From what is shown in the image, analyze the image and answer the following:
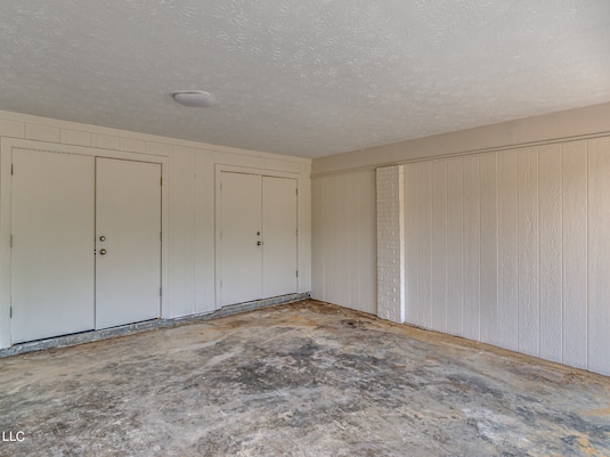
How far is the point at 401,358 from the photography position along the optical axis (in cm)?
350

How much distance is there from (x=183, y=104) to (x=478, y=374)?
3708 mm

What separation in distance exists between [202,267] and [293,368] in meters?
2.33

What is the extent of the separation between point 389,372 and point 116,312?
328 cm

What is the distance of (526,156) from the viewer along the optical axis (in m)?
3.69

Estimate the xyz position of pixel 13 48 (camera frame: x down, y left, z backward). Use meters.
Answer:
(-1.15, 1.87, -2.12)

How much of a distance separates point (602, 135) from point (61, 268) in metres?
5.68

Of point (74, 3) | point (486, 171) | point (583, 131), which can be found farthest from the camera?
point (486, 171)

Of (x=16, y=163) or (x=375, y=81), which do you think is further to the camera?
(x=16, y=163)

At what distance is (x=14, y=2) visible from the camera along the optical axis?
1.68m

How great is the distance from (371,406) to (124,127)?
12.9ft

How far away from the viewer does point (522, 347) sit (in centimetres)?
371

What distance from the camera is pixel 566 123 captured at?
3.40m

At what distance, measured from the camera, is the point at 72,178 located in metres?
3.83

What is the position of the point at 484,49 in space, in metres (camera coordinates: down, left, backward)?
(-1.15, -1.15, -2.22)

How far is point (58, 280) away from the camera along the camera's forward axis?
12.3 ft

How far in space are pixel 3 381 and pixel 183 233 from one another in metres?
2.41

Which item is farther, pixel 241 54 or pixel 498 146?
pixel 498 146

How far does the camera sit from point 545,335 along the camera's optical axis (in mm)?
3556

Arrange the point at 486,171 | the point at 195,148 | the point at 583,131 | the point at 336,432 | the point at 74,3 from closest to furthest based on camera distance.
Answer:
1. the point at 74,3
2. the point at 336,432
3. the point at 583,131
4. the point at 486,171
5. the point at 195,148

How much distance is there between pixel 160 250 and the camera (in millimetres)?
4525

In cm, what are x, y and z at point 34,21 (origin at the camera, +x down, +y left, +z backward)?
(-115, 149, -184)

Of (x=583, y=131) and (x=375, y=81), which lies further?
(x=583, y=131)
